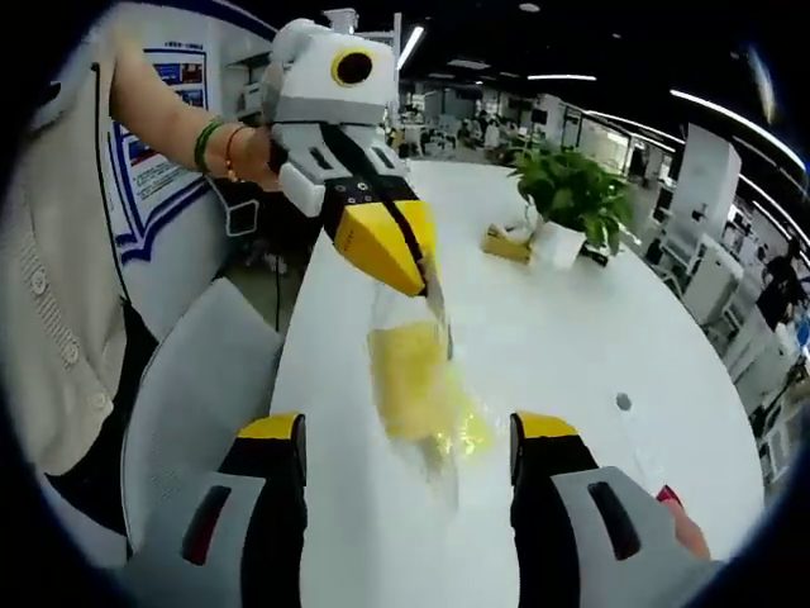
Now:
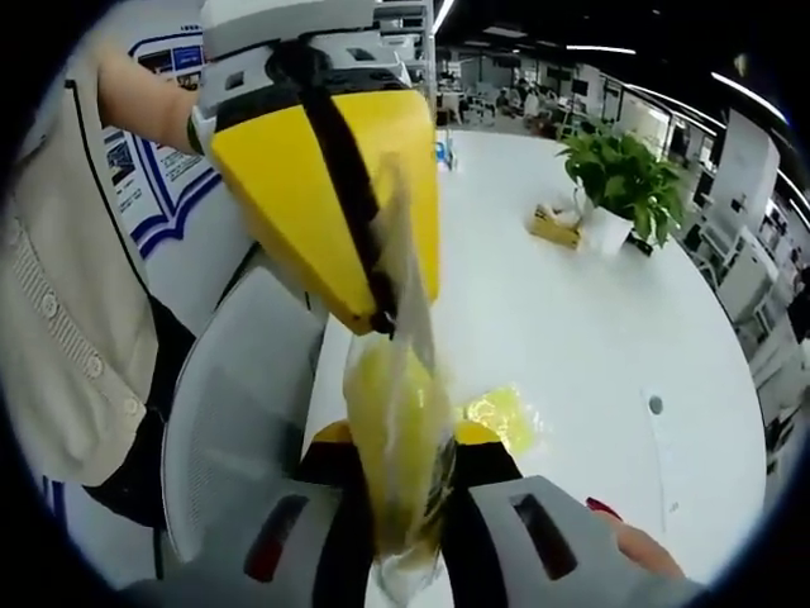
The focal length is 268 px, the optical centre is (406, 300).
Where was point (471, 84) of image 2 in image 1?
[433, 116]
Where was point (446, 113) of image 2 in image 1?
[408, 145]
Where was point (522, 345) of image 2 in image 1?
[477, 352]
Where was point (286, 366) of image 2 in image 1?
[247, 377]
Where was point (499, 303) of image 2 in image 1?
[453, 315]
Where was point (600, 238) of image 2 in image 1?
[552, 251]
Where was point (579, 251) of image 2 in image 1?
[531, 265]
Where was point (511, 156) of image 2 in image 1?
[468, 183]
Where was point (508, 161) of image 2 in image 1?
[464, 188]
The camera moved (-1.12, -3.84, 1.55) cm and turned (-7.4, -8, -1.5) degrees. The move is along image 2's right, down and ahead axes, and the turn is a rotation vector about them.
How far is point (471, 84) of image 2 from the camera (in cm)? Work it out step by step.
In image 1: (433, 116)
Lens distortion: too large to triangulate
Depth by eye ≈ 406.8 cm
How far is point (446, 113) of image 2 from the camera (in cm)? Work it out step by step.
In image 1: (408, 145)
Lens distortion: too large to triangulate
Depth by eye ≈ 441.2 cm
